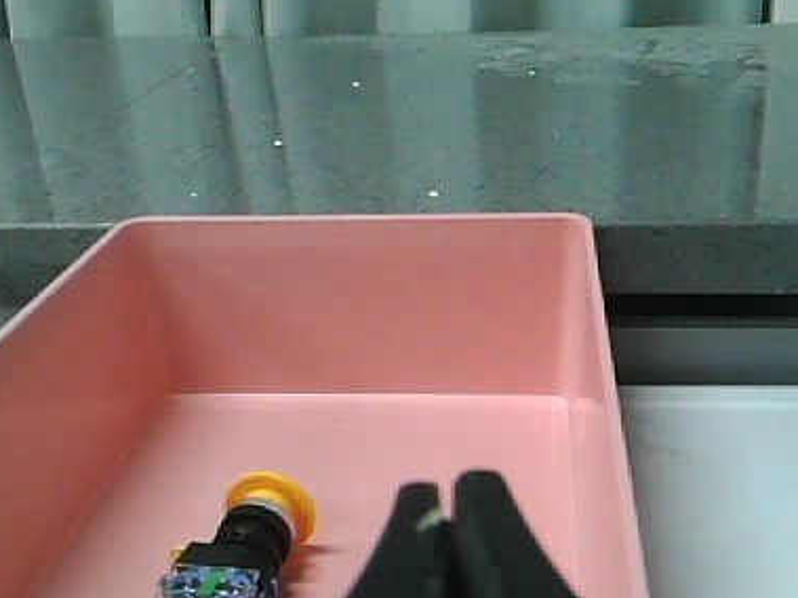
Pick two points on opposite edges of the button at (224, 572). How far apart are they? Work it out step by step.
Real size ≈ 4.1 cm
Edge pixels: (175, 552), (278, 594)
Size in the image = sqrt((278 - 175)^2 + (594 - 552)^2) = 111 px
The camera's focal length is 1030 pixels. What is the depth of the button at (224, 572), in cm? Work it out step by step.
Depth = focal length * real size / size in the image = 1030 * 4.1 / 111 = 38.0 cm
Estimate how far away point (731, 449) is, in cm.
48.2
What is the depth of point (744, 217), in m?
0.508
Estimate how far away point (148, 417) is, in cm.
52.0
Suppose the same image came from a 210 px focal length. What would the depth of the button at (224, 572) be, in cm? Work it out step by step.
Depth = focal length * real size / size in the image = 210 * 4.1 / 111 = 7.8 cm
